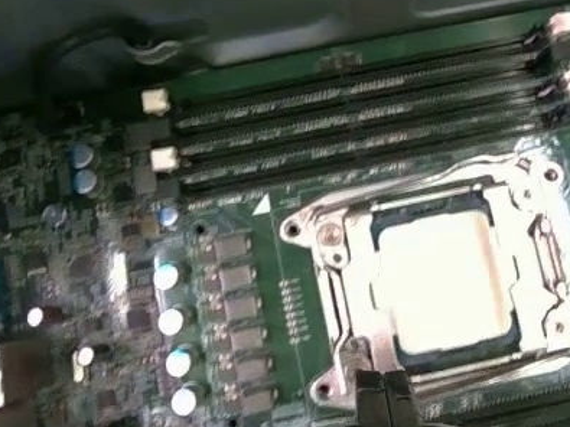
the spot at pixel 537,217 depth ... 18.9 cm.
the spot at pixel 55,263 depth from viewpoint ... 21.1 cm.
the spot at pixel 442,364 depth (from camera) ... 19.0 cm.
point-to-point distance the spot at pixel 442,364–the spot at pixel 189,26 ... 13.9 cm.
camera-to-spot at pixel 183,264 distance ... 20.6 cm.
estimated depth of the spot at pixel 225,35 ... 19.7 cm.
